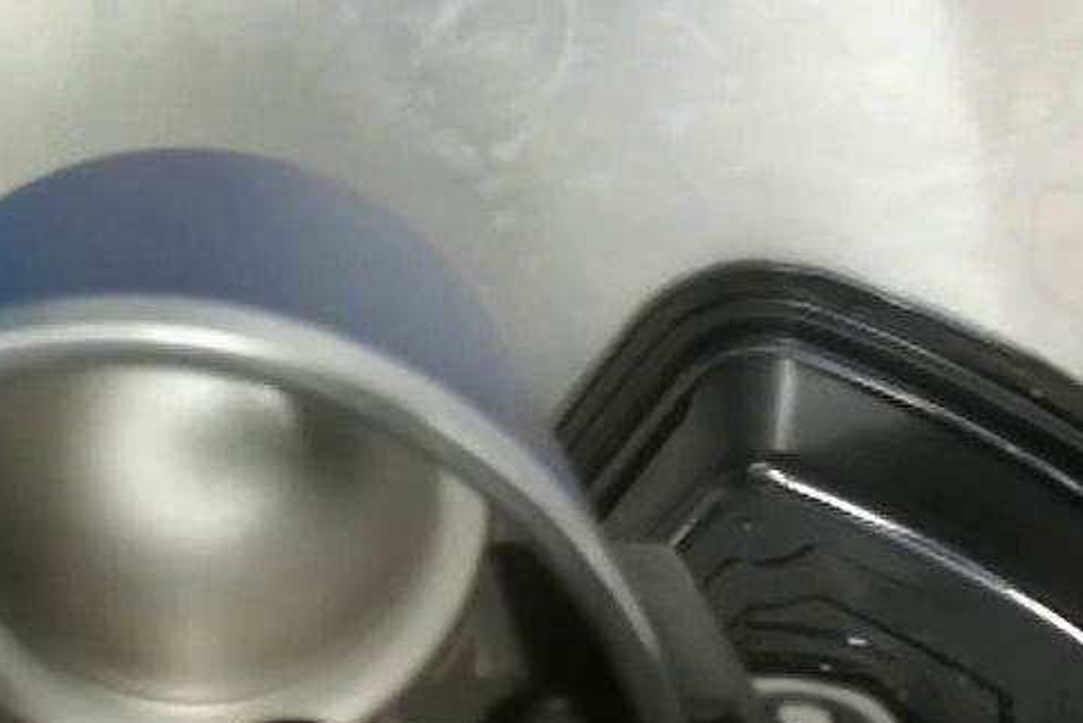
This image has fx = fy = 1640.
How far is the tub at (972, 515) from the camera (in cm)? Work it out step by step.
Real size ~ 7.9 cm
Edges: (836, 676), (991, 339)
Size in the image = sqrt((991 - 836)**2 + (676 - 339)**2) = 371 px
Depth = focal length * real size / size in the image = 1640 * 7.9 / 371 = 34.9 cm
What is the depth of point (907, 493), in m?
0.337
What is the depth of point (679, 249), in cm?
35.7
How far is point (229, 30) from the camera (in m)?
0.359
